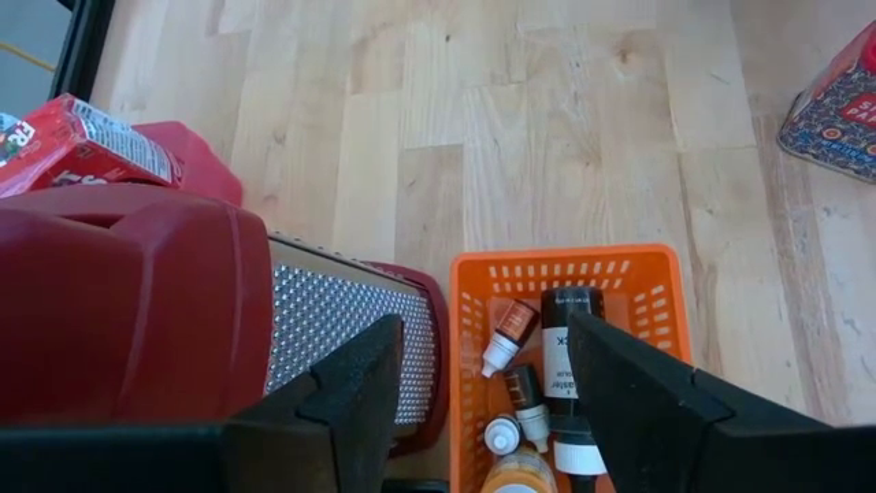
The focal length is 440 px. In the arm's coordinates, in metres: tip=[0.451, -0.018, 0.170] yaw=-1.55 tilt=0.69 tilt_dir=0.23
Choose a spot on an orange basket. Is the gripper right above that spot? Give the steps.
Orange basket: at (657, 275)
Where the gripper would land: (506, 370)
Offset right in the picture ≈ 0.080 m
Offset up in the picture ≈ 0.044 m
Picture right, in the arm's axes = (cos(yaw), sin(yaw)) = (cos(-1.55), sin(-1.55)) = (0.021, -1.000)
Picture up, in the arm's axes = (-sin(yaw), cos(yaw)) = (1.000, 0.021)
Move = offset right × picture right + offset up × picture up = 0.080 × (0.021, -1.000) + 0.044 × (1.000, 0.021) = (0.046, -0.079) m
New position = tip + move = (0.451, -0.018) + (0.046, -0.079) = (0.497, -0.097) m
Distance to move = √(0.046² + (-0.079)²) = 0.091 m
Lined up (within 0.02 m)? 0.091 ≥ 0.02, so no
